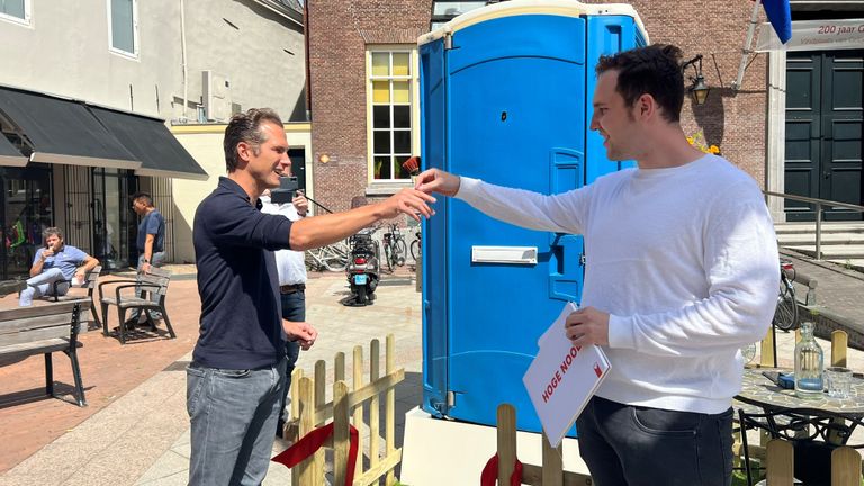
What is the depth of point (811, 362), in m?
3.217
